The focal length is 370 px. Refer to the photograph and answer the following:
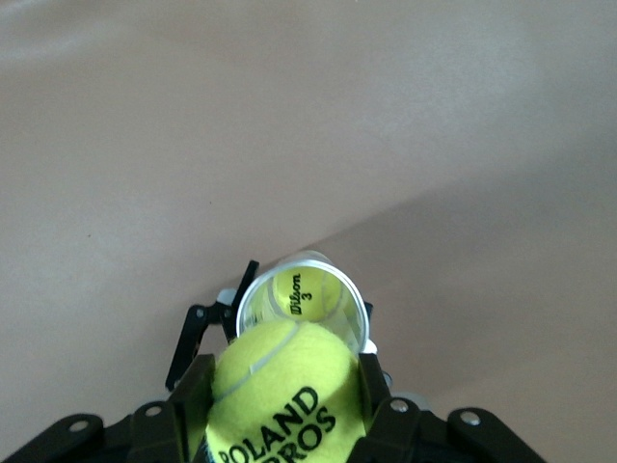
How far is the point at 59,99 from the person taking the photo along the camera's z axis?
0.402 meters

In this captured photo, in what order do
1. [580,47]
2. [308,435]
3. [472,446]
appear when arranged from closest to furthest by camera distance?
[472,446], [308,435], [580,47]

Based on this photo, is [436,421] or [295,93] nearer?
[436,421]

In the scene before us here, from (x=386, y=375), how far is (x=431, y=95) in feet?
1.031

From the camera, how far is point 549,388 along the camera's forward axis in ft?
1.422

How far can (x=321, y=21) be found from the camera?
38.4 centimetres

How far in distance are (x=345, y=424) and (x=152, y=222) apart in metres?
0.358

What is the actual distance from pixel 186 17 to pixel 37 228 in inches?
11.37

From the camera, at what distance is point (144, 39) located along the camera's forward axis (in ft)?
1.284

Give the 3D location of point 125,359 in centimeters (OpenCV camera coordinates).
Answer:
(-22.1, 15.1, 44.4)

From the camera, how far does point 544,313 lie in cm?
42.1

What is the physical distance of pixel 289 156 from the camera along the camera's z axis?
1.327ft

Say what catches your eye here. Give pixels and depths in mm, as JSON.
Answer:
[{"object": "table", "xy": [289, 116], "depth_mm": 398}, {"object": "tennis ball", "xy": [284, 395], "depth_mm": 122}, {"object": "can", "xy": [252, 301], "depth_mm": 181}]

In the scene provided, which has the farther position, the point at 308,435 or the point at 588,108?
the point at 588,108

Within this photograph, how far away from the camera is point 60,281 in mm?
432

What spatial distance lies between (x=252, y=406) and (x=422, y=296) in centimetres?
33.3

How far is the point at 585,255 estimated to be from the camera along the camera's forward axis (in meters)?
0.410

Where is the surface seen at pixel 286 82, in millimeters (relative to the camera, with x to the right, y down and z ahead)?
(-25, -159, 394)
